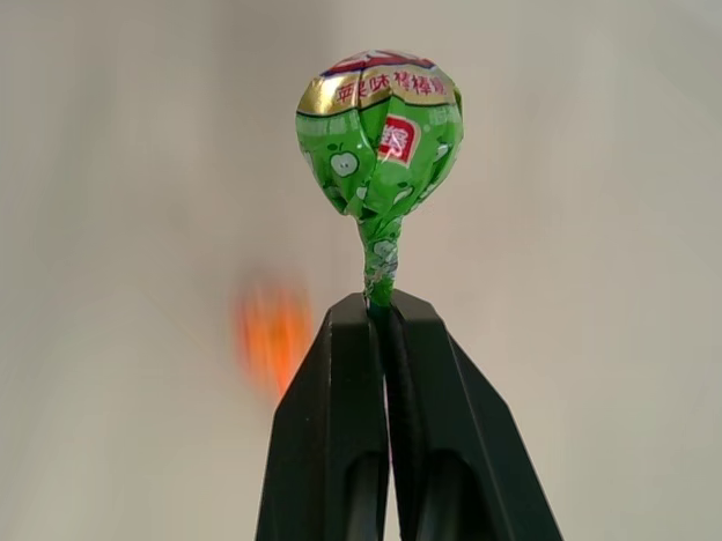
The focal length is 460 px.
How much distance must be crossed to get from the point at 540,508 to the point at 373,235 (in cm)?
5.0

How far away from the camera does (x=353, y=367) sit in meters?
0.067

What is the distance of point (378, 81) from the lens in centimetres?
8.4

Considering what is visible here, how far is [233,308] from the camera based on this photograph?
17.3 centimetres

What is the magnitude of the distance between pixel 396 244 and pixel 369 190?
0.012 metres

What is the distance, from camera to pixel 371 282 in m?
0.087

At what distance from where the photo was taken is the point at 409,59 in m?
0.088

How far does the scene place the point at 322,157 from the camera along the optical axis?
0.281 feet

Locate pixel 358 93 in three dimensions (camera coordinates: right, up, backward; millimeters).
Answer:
(-1, 33, -84)

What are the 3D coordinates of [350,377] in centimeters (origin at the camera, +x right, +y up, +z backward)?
(-0.2, -1.5, -6.6)

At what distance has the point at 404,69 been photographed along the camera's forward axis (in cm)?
8.6

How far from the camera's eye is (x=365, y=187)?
0.274 ft

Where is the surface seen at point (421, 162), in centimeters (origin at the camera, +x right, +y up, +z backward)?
(1.1, 2.0, -8.4)

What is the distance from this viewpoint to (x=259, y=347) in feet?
0.547
